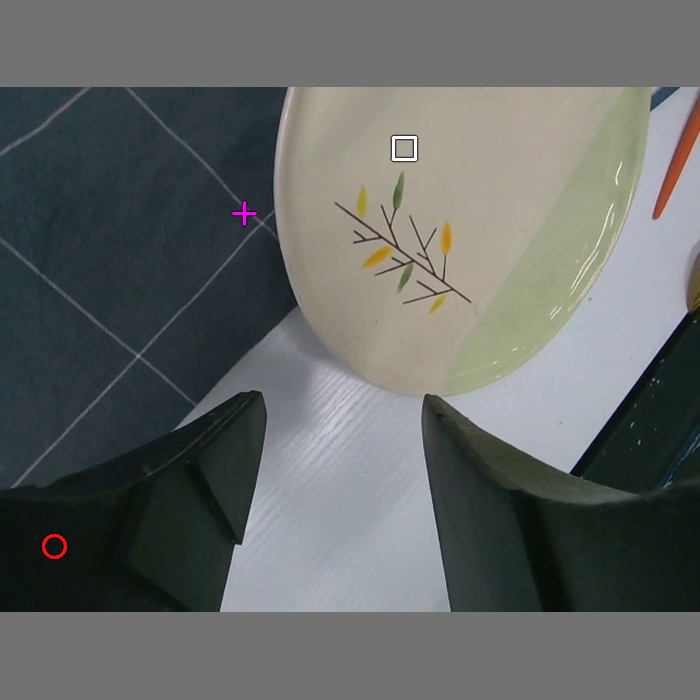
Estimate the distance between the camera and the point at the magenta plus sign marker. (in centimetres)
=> The camera is 21.2 centimeters from the point at the magenta plus sign marker.
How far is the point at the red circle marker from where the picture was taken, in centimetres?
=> It's roughly 5.2 centimeters from the lens.
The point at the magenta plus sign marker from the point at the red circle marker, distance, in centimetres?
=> I get 18.6 centimeters.
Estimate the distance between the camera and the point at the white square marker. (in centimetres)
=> About 17.7 centimeters.
